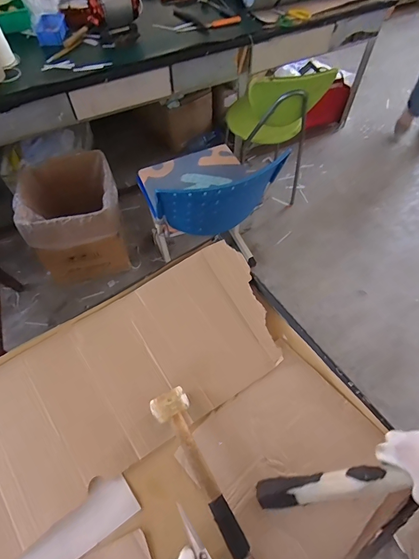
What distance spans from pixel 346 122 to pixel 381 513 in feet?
7.640

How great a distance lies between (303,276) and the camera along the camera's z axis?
66.57 inches

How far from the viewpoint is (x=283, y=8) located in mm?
1556

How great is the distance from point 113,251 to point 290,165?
3.691 feet

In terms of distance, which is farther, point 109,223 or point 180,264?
point 109,223

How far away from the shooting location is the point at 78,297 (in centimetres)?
167.1

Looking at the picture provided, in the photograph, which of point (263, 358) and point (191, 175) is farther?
point (191, 175)

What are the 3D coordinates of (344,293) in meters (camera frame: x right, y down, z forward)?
(0.622, 0.064, 1.635)

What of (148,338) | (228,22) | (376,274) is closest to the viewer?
(148,338)

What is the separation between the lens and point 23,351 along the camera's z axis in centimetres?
68.0

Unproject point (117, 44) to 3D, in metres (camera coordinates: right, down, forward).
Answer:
(-0.376, -0.964, 1.441)

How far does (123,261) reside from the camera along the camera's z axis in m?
1.693

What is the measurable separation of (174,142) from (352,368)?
1592mm

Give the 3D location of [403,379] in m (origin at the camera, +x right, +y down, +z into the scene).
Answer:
(0.824, 0.426, 1.509)

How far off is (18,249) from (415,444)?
2.024m

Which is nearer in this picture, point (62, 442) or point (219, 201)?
point (62, 442)

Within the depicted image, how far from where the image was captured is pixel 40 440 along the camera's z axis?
604mm

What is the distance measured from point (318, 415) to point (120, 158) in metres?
2.075

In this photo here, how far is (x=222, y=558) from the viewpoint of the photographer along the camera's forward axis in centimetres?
51.8

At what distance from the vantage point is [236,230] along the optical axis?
182.9 centimetres

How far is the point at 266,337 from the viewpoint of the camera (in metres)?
0.681

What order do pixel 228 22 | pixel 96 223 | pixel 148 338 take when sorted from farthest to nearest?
pixel 228 22 > pixel 96 223 > pixel 148 338

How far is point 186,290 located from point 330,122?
6.392 feet
